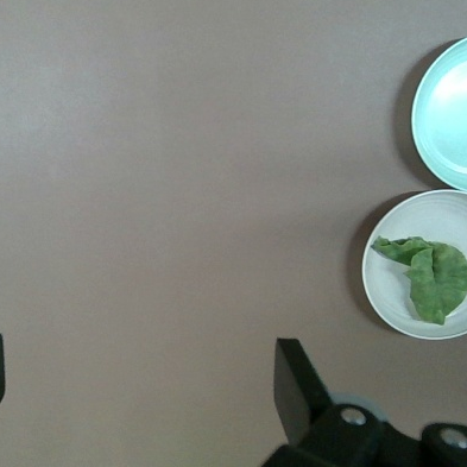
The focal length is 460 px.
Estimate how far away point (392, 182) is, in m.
0.595
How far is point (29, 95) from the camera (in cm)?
58.9
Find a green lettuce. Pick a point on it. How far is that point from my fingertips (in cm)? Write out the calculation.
Where the fingertips would meet: at (140, 361), depth ≈ 16.4 cm
Green lettuce: at (439, 273), depth ≈ 58.9 cm
Ahead = object depth − fingertip depth = 58.9 − 16.4 = 42.5 cm
Right of the fingertips ≈ 35.8 cm
Down from the fingertips ≈ 5.0 cm
Straight-line distance = √(ahead² + right² + down²) = √(42.5² + 35.8² + 5.0²) = 55.8 cm
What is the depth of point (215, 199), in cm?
60.3
